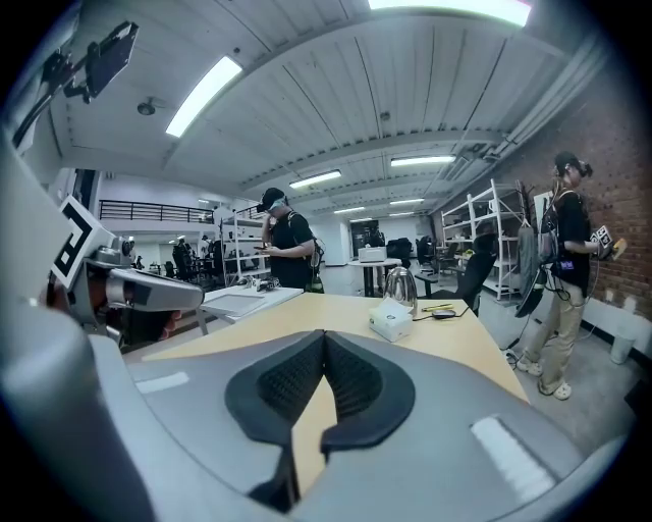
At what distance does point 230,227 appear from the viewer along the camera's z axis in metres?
3.187

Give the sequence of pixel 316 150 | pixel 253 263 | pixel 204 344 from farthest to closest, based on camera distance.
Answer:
1. pixel 253 263
2. pixel 316 150
3. pixel 204 344

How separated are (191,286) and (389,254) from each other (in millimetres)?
4418

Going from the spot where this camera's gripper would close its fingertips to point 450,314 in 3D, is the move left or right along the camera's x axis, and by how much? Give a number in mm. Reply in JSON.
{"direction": "right", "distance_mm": 507}

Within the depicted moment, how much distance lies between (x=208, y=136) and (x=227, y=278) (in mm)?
2814

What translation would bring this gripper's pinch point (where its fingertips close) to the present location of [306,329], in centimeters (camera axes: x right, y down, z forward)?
(-7.8, 24.3, 47.7)

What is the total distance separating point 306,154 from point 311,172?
692mm

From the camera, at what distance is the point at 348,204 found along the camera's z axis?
205.70 inches

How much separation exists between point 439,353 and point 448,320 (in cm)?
22.1

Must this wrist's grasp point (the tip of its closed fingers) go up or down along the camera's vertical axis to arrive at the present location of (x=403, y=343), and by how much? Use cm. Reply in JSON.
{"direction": "down", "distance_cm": 22.5}

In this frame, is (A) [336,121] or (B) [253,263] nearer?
(A) [336,121]

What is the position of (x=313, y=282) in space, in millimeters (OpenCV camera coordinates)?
(-133, 252, 1438)

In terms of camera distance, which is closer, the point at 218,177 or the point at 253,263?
the point at 218,177

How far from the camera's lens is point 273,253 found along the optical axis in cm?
123.9

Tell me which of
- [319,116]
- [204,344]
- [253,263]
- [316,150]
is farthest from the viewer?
[253,263]

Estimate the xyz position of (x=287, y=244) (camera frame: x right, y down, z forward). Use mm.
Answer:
(-339, -103, 1298)

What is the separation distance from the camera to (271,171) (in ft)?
9.970

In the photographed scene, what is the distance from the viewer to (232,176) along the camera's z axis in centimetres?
293.0

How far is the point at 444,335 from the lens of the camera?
408mm

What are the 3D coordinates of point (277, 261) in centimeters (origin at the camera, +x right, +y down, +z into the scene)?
(-44.3, 4.7, 133.8)

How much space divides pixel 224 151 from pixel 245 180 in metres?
1.222

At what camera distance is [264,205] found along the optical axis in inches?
48.48

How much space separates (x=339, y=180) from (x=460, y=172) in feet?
9.888

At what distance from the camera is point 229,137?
174.8 cm

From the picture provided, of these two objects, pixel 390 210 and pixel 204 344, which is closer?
pixel 204 344

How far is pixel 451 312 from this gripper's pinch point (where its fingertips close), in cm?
68.5

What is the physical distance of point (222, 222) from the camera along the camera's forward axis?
3.086 meters
